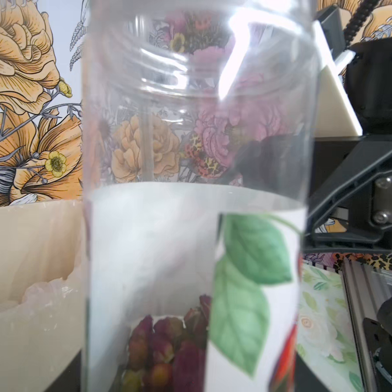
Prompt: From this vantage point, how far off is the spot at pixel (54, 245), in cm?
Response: 35.8 centimetres

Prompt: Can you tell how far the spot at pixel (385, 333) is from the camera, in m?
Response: 0.425 metres

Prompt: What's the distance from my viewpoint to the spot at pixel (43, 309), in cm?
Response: 17.8 centimetres

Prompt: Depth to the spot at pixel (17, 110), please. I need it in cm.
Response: 47.2 centimetres

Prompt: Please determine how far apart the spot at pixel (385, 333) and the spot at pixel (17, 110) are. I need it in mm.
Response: 857 millimetres

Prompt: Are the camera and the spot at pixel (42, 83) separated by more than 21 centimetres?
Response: yes

